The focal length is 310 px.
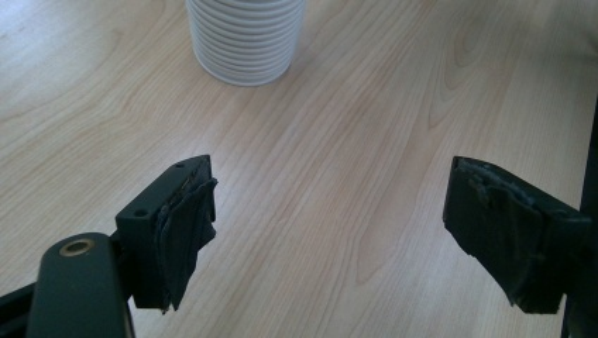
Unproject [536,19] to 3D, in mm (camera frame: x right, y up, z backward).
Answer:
(241, 152, -308)

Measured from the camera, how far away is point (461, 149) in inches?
8.97

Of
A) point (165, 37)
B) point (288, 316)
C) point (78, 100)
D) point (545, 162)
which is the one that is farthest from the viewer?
point (545, 162)

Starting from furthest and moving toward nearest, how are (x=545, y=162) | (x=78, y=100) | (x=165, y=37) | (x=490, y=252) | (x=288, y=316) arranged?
(x=545, y=162), (x=165, y=37), (x=78, y=100), (x=288, y=316), (x=490, y=252)

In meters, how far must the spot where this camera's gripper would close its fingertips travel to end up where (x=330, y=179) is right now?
0.09

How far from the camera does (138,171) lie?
17.7 cm

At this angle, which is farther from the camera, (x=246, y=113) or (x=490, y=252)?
(x=246, y=113)

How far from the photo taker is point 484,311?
0.18m

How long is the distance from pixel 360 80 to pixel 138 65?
0.514 feet

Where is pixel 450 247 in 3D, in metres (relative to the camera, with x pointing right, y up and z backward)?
(0.098, -0.050, -0.196)

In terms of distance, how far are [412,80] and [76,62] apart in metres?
0.24

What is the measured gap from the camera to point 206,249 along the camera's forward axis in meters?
0.17

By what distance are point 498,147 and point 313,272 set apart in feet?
0.58

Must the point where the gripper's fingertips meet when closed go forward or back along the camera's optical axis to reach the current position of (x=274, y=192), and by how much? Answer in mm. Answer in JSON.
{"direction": "forward", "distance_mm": 76}

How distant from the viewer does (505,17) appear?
0.30 m

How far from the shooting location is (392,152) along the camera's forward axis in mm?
215

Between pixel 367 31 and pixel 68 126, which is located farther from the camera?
pixel 367 31

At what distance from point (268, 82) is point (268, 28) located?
0.05 meters

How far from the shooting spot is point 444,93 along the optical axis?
245mm

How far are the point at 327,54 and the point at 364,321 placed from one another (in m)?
0.19

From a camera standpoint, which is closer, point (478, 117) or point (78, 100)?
point (78, 100)

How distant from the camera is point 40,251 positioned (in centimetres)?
15.3

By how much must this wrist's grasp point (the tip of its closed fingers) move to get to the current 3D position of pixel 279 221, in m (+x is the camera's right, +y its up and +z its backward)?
(-0.021, -0.029, -0.070)

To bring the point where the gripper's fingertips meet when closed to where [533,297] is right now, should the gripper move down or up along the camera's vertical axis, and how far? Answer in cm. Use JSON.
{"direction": "down", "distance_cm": 2.4}

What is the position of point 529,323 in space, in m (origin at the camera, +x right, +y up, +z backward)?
(0.142, -0.095, -0.187)

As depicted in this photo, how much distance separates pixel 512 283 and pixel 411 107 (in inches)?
7.43

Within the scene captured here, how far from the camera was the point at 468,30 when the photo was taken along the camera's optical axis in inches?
11.04
